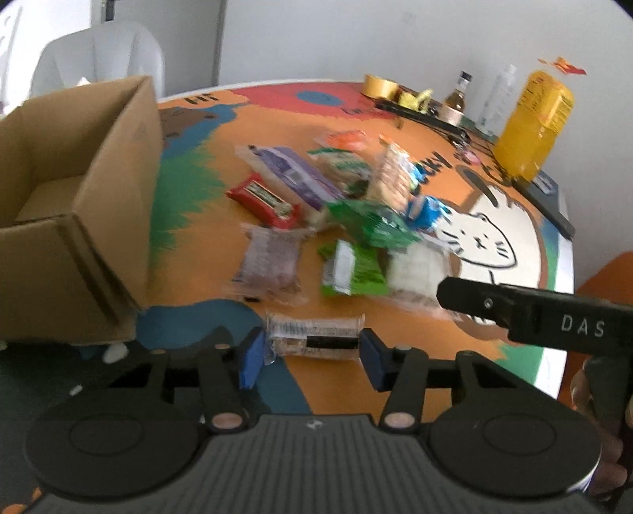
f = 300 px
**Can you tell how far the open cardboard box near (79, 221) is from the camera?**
Estimated at 8.2 centimetres.

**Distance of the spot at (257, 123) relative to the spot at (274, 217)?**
I'd say 22.5 centimetres.

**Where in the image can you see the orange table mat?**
(276, 118)

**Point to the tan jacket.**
I don't see a tan jacket.

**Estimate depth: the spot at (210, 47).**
The camera is 148.7 centimetres from the spot at (210, 47).

